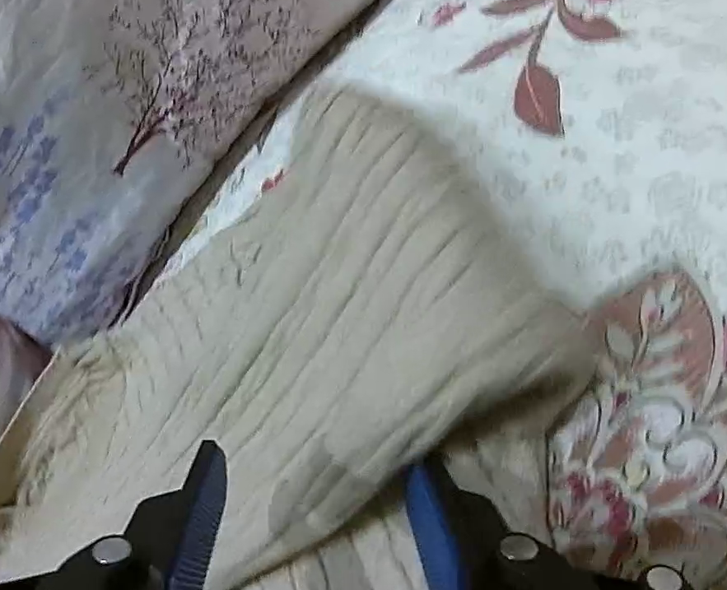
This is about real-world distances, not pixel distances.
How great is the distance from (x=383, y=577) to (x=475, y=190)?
120 millimetres

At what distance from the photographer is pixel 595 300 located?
123 millimetres

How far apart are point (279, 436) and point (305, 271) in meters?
0.059

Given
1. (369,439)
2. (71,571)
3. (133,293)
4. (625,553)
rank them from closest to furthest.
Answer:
(71,571) → (625,553) → (369,439) → (133,293)

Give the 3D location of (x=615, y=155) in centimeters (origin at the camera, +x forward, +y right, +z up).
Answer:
(13.4, 7.5, 4.2)

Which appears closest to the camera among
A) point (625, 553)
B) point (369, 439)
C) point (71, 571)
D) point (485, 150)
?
point (71, 571)

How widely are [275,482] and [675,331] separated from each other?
0.126m

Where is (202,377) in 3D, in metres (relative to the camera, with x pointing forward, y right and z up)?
(0.209, -0.069, -0.035)

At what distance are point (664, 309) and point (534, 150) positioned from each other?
69 millimetres

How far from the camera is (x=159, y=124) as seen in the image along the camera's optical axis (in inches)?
9.68

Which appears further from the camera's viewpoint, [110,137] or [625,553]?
[110,137]

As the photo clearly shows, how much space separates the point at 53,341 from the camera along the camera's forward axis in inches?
11.70

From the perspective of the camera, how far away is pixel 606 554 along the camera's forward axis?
0.096 m

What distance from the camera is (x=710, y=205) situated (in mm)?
109

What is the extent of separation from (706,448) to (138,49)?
27.5 cm

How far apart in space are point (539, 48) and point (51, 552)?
0.391 m

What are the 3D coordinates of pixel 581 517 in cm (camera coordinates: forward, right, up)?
(10.3, 5.3, -5.1)

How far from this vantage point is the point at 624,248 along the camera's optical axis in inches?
4.82

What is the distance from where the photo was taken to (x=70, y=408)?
0.925 ft

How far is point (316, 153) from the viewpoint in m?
0.194

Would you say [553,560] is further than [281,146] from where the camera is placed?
No

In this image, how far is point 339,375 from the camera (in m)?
0.152

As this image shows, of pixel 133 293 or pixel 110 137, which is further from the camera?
pixel 133 293
